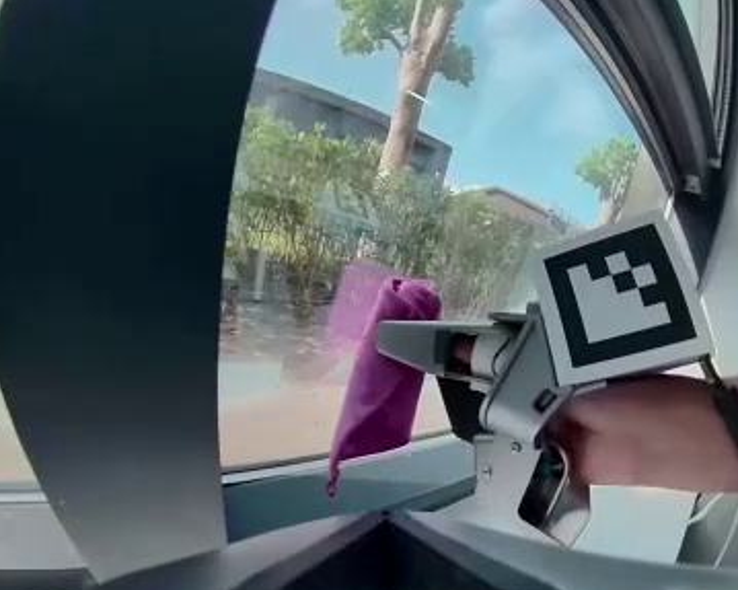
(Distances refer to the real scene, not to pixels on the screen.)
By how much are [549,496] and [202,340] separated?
0.615 ft

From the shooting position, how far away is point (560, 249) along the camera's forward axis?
12.2cm

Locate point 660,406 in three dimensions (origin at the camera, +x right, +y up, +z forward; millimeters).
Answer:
(127, -42, 97)

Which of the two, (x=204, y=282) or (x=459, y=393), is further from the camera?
(x=459, y=393)

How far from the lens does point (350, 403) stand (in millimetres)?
218

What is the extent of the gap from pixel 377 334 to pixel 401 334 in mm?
29

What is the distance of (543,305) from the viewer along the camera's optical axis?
4.71 inches

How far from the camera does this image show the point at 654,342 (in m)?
0.09

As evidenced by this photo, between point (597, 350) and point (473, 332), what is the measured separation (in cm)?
6.6

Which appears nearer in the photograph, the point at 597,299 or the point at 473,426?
the point at 597,299

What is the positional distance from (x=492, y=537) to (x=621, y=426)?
3.40 inches

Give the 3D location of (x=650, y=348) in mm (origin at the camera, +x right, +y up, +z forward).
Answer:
(104, -15, 89)

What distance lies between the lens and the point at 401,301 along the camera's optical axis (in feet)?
0.76

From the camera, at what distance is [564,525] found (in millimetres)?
115

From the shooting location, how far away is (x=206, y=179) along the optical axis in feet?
0.39

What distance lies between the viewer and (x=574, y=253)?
0.12 m

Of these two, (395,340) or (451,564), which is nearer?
(451,564)

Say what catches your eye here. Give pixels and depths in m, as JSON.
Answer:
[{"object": "cloth", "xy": [381, 366], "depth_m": 0.213}]
